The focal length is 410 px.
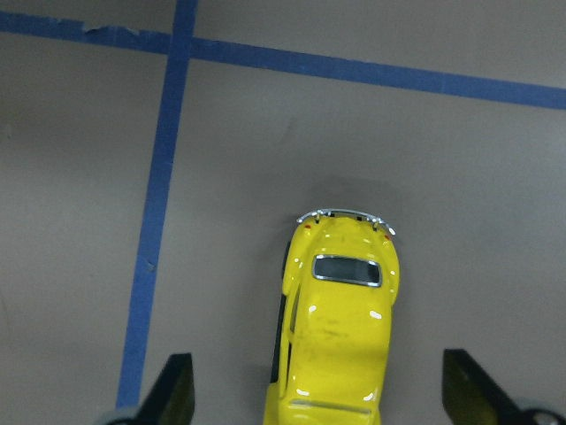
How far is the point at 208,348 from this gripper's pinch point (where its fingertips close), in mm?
53

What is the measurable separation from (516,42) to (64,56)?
209 mm

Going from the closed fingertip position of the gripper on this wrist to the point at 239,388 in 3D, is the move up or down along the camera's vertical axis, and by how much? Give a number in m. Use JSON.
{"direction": "down", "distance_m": 0.022}

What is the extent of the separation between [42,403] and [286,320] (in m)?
0.12

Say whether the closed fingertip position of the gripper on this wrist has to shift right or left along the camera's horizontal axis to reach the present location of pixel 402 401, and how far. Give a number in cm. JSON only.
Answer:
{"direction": "right", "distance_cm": 4.1}

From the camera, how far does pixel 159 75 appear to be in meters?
0.19

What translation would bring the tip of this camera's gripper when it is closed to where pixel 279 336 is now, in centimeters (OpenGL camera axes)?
(-1.4, 0.3, -2.2)

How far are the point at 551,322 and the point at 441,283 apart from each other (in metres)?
0.05

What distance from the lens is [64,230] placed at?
189 millimetres

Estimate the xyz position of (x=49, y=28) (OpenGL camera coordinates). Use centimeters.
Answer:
(-11.0, 8.6, -19.1)

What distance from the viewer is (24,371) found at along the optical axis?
188 mm

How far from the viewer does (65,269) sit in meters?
0.19

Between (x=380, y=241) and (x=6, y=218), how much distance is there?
169 millimetres

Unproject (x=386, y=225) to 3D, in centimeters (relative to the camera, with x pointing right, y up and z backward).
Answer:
(4.5, -0.6, -18.4)

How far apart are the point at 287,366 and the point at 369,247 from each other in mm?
55

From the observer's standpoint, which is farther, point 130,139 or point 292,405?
point 130,139

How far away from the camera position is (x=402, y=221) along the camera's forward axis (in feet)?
0.61

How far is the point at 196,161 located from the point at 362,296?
95mm

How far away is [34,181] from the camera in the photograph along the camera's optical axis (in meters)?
0.19

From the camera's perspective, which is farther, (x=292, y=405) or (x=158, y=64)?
(x=158, y=64)

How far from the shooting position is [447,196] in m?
0.18

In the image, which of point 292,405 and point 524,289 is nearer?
point 292,405

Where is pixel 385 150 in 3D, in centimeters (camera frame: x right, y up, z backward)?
(4.5, 2.8, -18.6)

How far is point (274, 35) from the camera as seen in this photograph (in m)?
0.19

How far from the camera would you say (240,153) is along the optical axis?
18.8 centimetres
